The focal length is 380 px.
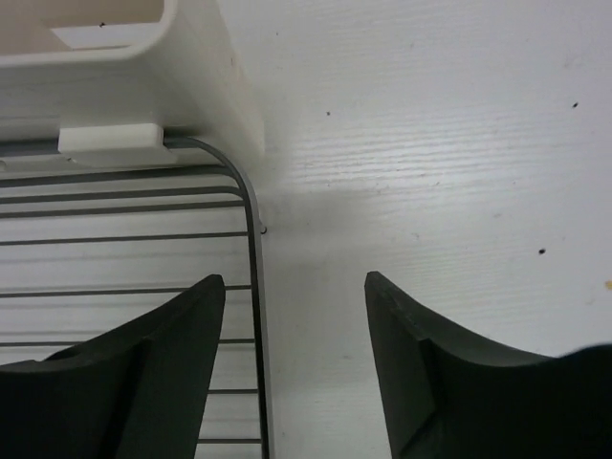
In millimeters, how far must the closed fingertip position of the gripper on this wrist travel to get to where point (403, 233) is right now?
97

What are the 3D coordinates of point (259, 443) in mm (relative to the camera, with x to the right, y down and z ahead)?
(-31, 135, 240)

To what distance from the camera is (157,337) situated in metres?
0.086

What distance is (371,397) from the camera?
232 mm

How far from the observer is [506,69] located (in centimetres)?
21.0

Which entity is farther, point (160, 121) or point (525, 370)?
point (160, 121)

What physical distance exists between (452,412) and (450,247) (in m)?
0.171

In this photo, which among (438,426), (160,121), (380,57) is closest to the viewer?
(438,426)

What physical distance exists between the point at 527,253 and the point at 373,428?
14.1cm

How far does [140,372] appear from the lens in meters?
0.076

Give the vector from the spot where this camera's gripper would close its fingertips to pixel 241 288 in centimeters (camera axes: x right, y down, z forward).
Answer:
(-3.5, 1.5, 8.3)

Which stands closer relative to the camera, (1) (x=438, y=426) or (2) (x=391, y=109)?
(1) (x=438, y=426)

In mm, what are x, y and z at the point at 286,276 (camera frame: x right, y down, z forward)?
(-13, 27, 229)

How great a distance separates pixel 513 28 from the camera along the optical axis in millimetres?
208

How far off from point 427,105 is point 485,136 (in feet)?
0.121

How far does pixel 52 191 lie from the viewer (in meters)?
0.235

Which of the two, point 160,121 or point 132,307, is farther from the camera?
point 132,307

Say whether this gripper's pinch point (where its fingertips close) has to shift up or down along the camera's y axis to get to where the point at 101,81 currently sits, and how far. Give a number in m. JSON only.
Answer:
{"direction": "up", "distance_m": 0.053}

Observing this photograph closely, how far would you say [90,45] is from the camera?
22.6 cm

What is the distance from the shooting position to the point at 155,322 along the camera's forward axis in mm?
94

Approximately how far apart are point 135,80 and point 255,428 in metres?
0.222

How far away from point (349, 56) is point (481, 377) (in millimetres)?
204

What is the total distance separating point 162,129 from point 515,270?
0.204m

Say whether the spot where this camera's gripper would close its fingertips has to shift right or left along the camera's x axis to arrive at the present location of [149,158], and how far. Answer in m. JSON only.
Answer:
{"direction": "left", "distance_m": 0.044}

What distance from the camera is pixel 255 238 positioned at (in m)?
0.226

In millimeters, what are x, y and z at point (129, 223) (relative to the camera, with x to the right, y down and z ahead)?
(-111, -6, 233)

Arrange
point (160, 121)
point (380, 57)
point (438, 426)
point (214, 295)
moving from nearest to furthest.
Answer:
point (438, 426) → point (160, 121) → point (214, 295) → point (380, 57)
